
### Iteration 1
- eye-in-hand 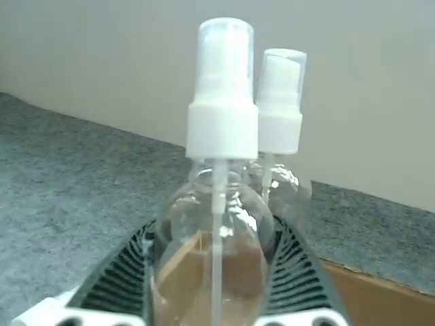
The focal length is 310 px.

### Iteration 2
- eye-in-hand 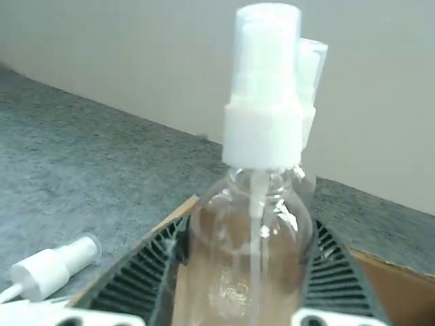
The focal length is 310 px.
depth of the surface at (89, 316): 70mm.
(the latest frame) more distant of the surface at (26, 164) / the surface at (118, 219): The surface at (26, 164).
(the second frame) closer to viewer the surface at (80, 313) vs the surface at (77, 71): The surface at (80, 313).
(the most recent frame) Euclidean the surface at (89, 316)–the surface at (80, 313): 2mm.
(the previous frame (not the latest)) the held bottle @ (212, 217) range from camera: 101mm.
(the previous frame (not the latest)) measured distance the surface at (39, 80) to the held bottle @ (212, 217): 511mm.
